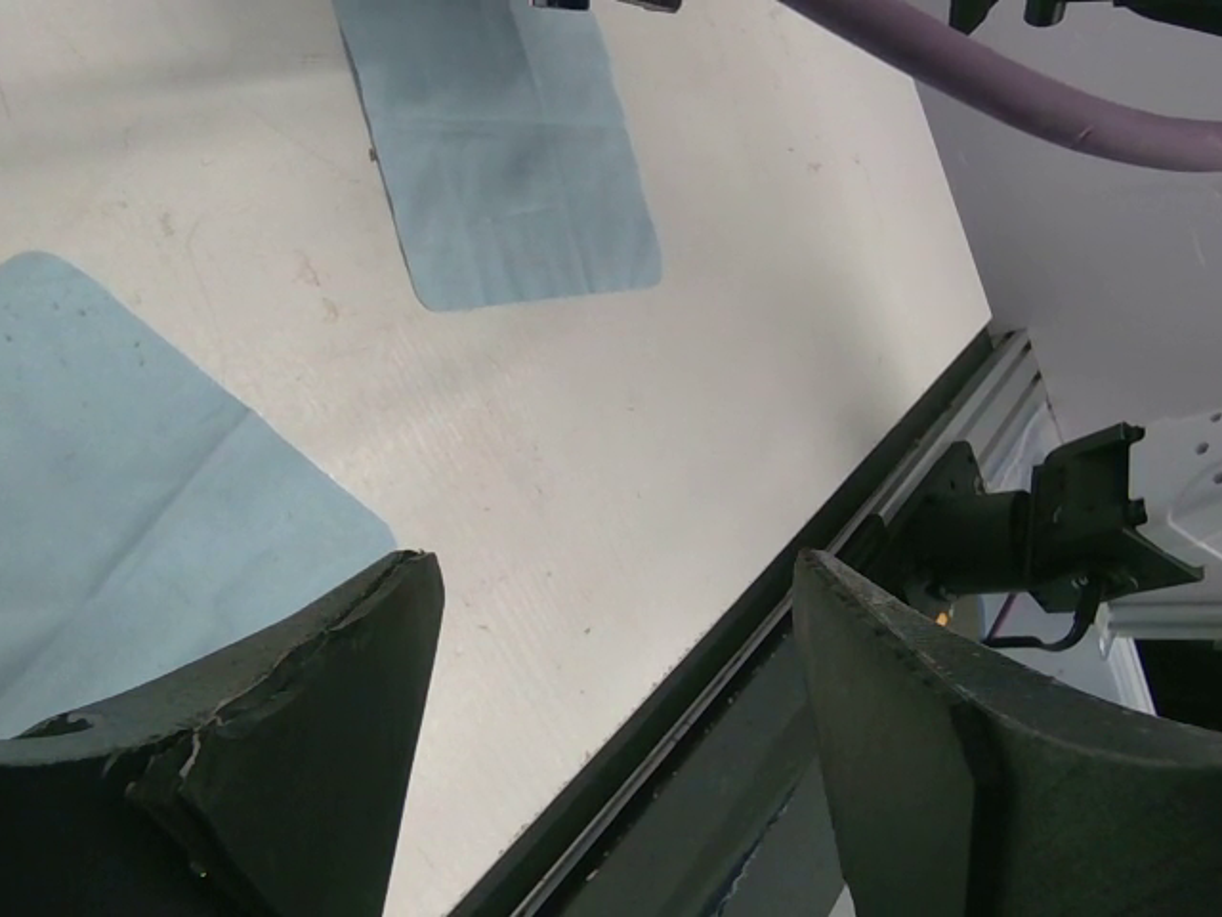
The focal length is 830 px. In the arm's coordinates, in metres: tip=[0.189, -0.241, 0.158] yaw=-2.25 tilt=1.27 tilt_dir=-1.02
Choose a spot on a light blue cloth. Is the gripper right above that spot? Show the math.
Light blue cloth: at (484, 71)
Spot straight below the gripper: (263, 605)
Offset right in the picture ≈ 0.059 m
Offset up in the picture ≈ 0.213 m
Picture right, in the arm's axes = (cos(yaw), sin(yaw)) = (cos(-2.25), sin(-2.25)) = (-0.628, -0.778)
Picture up, in the arm's axes = (-sin(yaw), cos(yaw)) = (0.778, -0.628)
Move = offset right × picture right + offset up × picture up = 0.059 × (-0.628, -0.778) + 0.213 × (0.778, -0.628) = (0.129, -0.180) m
Goal = tip + move = (0.189, -0.241) + (0.129, -0.180) = (0.318, -0.421) m
Length of the move = √(0.129² + (-0.180)²) = 0.221 m
Lined up (within 0.02 m)? 0.221 ≥ 0.02, so no
